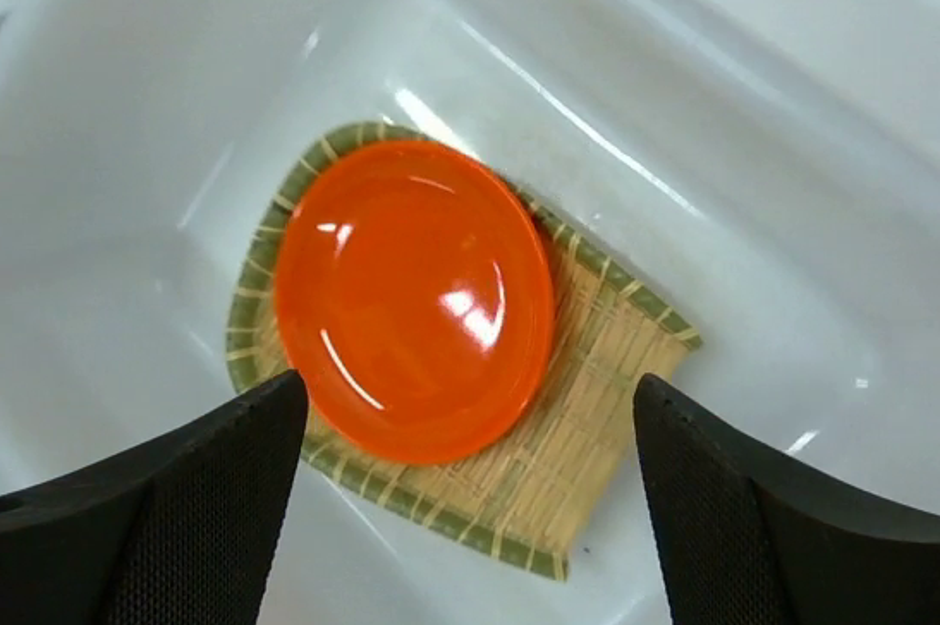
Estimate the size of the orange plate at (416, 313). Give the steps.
Actual size ≈ 14.7 cm
Edge pixels: (415, 141), (415, 462)
Size in pixels = 462 − 141 = 321 px
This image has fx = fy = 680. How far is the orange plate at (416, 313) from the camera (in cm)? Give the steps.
Distance = focal length × actual size / size in pixels = 680 × 14.7 / 321 = 31.1 cm
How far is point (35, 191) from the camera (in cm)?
32.0
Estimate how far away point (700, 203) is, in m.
0.301
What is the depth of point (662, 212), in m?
0.306
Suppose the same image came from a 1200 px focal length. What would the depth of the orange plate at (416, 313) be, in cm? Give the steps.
Distance = focal length × actual size / size in pixels = 1200 × 14.7 / 321 = 55.0 cm
